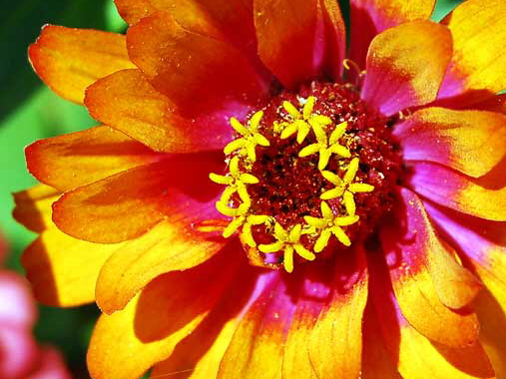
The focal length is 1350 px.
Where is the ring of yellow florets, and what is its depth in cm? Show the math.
Position in the image: (329, 197)
Edges: (277, 263), (305, 98)
Size in the image = √((305 - 277)² + (263 - 98)²) = 167 px
Real size ≈ 1.7 cm
Depth = focal length × real size / size in the image = 1350 × 1.7 / 167 = 13.7 cm
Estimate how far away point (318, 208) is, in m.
0.143
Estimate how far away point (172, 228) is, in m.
0.142
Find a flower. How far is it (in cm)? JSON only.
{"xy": [314, 191], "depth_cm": 14.2}
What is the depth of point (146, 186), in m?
0.141
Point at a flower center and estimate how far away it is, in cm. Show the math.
Position in the image: (307, 174)
Edges: (240, 237), (373, 112)
Size in the image = √((373 - 240)² + (237 - 112)²) = 183 px
Real size ≈ 1.9 cm
Depth = focal length × real size / size in the image = 1350 × 1.9 / 183 = 14.0 cm
